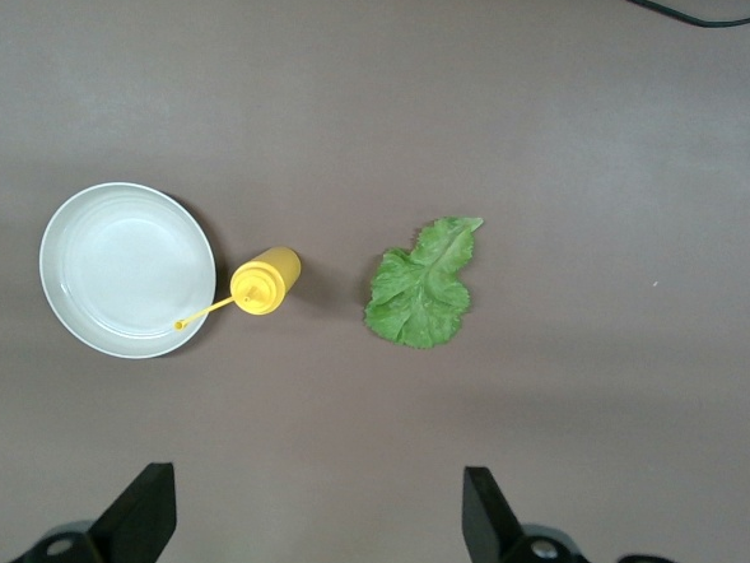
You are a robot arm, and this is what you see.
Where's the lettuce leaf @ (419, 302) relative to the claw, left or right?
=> right
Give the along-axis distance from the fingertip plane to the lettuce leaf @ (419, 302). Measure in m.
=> 0.40
